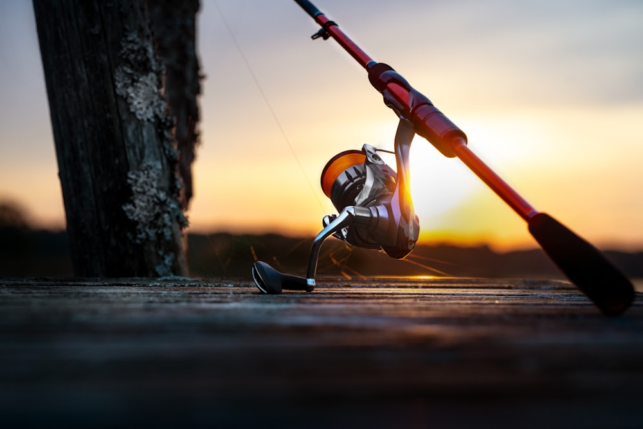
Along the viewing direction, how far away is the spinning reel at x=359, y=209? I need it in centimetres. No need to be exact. ~68 centimetres
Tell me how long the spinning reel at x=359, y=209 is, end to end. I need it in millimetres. ~149 millimetres
